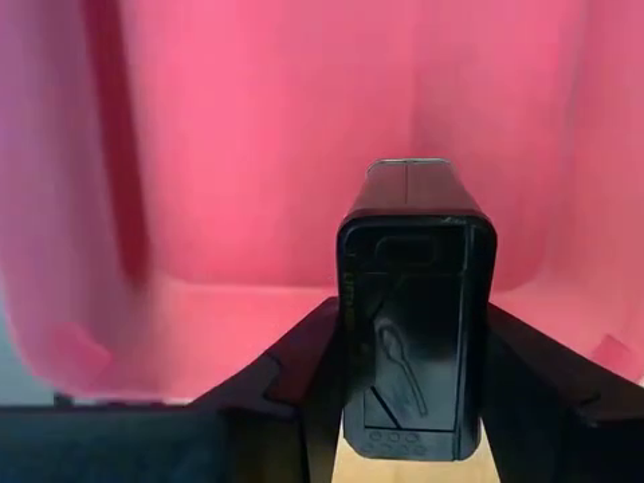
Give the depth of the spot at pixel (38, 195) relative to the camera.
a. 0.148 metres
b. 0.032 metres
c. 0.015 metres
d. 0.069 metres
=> a
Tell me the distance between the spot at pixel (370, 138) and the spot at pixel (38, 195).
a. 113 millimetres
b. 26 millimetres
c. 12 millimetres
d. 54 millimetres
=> a
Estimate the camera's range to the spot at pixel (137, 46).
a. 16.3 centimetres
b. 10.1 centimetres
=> a
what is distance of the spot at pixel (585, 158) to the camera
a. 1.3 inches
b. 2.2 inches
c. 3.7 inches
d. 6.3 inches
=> d
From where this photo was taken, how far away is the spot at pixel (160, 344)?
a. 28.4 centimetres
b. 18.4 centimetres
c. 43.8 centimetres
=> b
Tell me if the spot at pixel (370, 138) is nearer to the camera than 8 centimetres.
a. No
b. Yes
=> a
